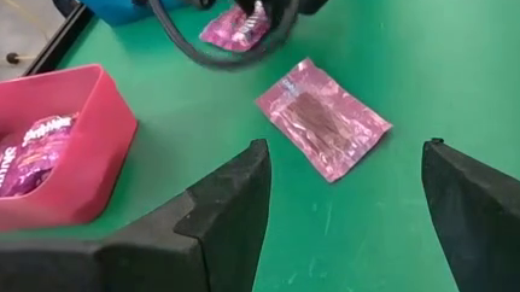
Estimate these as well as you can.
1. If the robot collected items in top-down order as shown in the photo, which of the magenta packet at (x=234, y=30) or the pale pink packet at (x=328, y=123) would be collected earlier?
The magenta packet
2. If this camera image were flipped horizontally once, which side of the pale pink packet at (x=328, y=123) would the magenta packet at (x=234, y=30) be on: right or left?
Right
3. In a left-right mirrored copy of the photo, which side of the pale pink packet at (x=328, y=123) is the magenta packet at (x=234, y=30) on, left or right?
Right
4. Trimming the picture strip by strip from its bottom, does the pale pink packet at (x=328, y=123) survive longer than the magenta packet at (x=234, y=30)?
No
